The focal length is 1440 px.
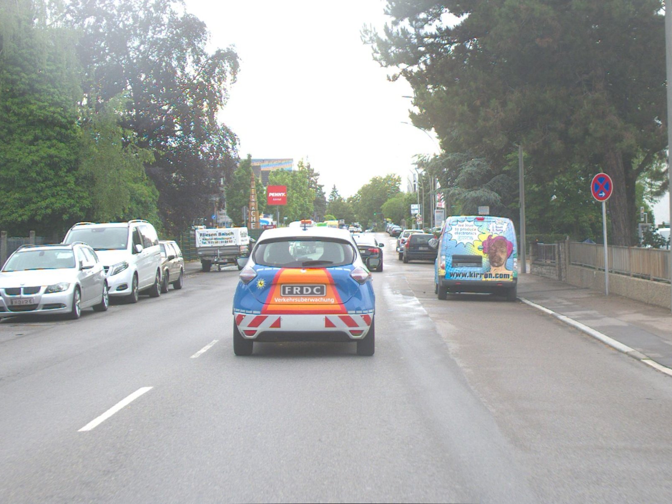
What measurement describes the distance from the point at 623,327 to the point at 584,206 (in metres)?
45.9

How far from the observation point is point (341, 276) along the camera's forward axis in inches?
644

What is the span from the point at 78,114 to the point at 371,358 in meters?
28.3

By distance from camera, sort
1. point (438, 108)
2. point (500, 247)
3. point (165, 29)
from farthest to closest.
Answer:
point (165, 29)
point (438, 108)
point (500, 247)

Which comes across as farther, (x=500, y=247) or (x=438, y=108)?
(x=438, y=108)

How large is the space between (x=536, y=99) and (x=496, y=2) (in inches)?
101

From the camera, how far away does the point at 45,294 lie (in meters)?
26.2

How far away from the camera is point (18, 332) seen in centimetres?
2266

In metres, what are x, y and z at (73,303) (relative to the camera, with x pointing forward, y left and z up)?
(26.41, 4.80, -0.94)

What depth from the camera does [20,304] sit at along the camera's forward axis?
26278 mm

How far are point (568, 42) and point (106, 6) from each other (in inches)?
1249

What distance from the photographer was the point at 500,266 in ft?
102

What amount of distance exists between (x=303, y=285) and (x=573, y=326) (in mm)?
7533

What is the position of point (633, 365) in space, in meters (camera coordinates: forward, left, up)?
(16.49, -3.42, -1.29)

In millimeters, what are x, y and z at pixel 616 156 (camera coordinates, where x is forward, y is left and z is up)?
(36965, -7219, 2448)

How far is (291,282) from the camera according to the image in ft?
53.7

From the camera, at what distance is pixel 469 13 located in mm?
37710

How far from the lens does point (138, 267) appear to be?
32313mm

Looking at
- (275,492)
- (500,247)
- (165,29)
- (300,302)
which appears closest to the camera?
(275,492)

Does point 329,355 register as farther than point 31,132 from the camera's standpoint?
No

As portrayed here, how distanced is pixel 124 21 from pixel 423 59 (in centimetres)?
2855

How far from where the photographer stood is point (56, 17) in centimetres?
4324
